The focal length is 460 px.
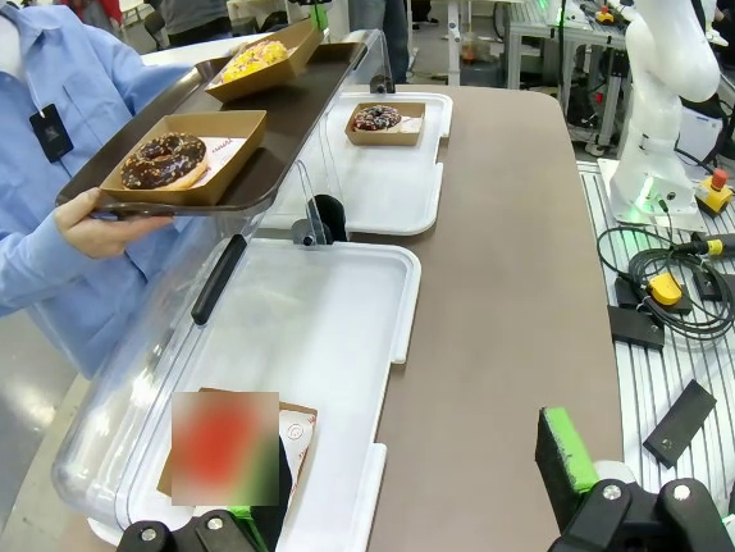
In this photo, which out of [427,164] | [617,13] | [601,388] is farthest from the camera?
[617,13]

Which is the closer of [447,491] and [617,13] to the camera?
[447,491]

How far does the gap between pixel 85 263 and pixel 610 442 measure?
58.3 centimetres

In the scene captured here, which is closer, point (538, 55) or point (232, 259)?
point (232, 259)

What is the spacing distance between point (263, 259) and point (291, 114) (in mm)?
231

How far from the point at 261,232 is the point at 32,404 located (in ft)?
5.182

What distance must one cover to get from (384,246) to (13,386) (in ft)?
6.253

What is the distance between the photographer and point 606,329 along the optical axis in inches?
20.84

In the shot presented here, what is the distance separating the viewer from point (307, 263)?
25.20 inches

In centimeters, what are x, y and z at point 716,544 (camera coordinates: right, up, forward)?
(7.8, -5.9, 6.9)

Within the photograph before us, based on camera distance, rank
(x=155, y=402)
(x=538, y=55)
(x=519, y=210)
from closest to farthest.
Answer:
1. (x=155, y=402)
2. (x=519, y=210)
3. (x=538, y=55)

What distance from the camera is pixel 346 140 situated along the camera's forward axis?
2.843 ft

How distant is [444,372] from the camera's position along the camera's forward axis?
1.685 feet

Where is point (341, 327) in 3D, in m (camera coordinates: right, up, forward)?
(-0.032, -0.062, 0.563)

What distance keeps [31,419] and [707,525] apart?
2055 mm

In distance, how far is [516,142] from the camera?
0.830 meters

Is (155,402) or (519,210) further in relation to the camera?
(519,210)

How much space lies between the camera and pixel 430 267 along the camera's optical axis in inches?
24.68

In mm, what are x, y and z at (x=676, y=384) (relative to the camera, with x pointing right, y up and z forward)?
(492, -168, 609)

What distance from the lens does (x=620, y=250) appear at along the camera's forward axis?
0.817 m

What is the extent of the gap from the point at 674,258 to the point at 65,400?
6.580 ft

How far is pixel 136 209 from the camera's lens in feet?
1.289

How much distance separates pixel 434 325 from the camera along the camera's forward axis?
559mm
